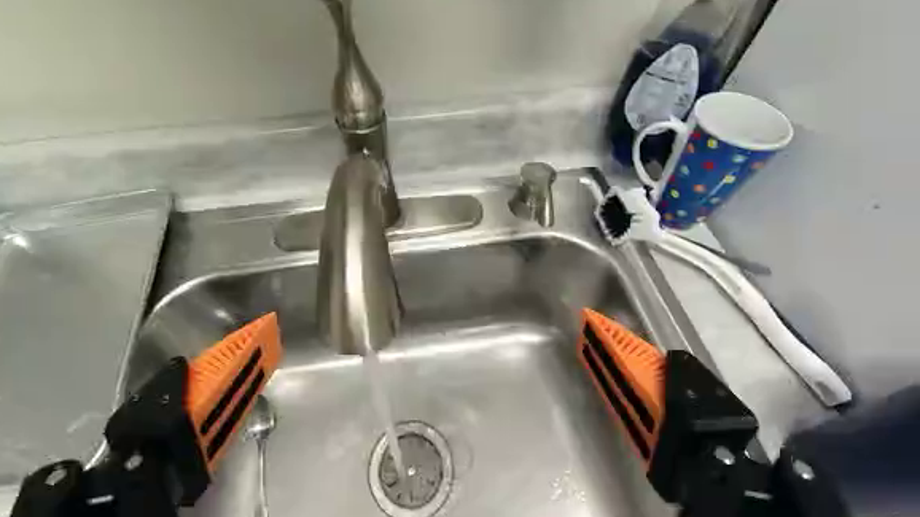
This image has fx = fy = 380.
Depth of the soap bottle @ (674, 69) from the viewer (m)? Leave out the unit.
0.392

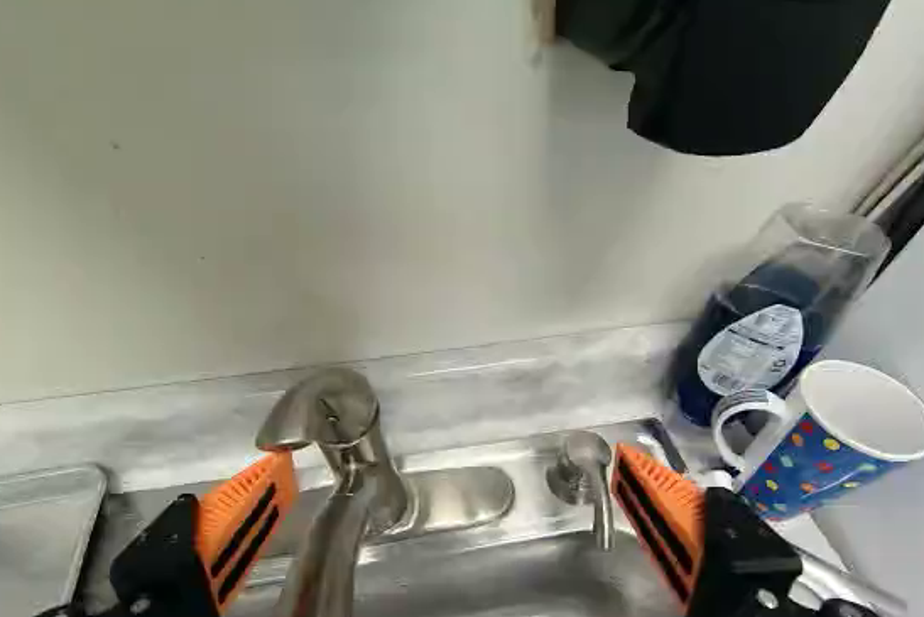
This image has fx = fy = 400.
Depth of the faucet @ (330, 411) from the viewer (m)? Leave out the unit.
0.248

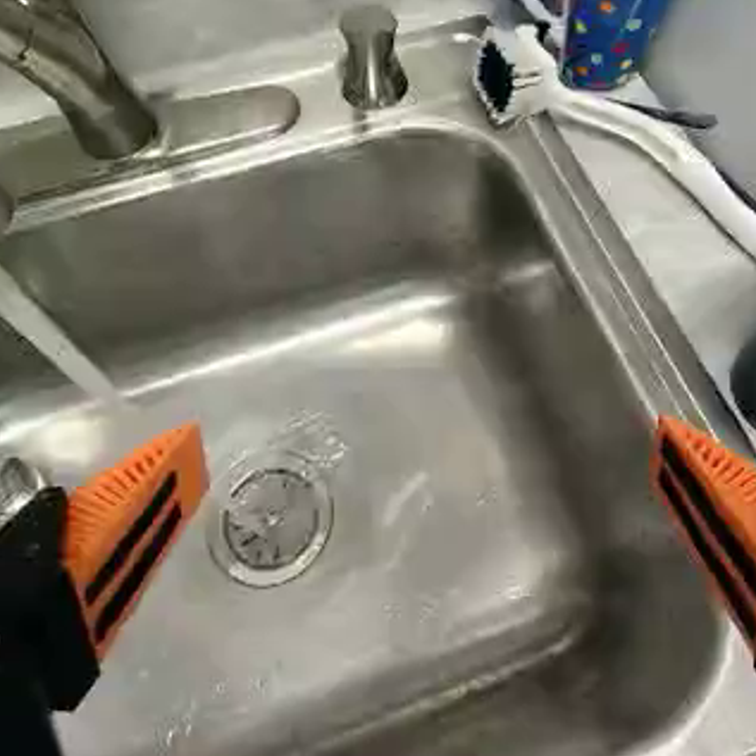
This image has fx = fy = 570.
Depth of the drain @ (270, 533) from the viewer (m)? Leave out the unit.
0.510

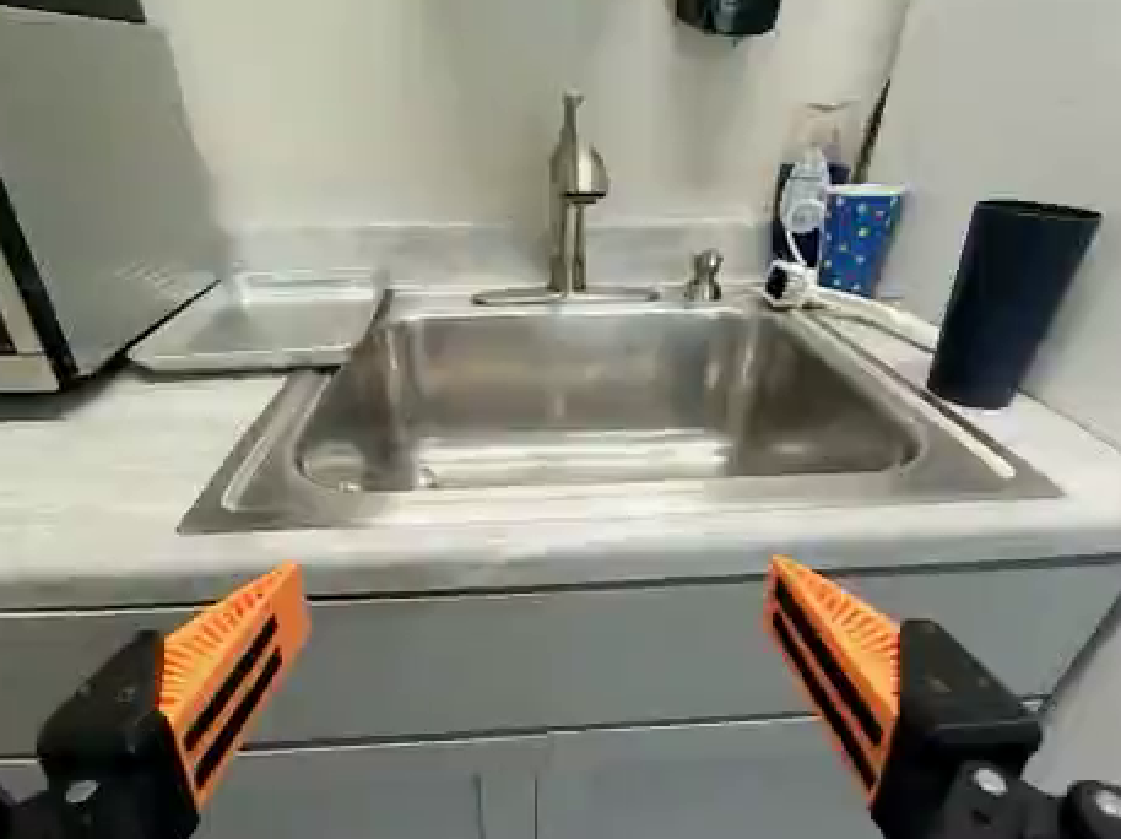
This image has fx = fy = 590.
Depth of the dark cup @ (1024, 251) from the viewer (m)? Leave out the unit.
0.462

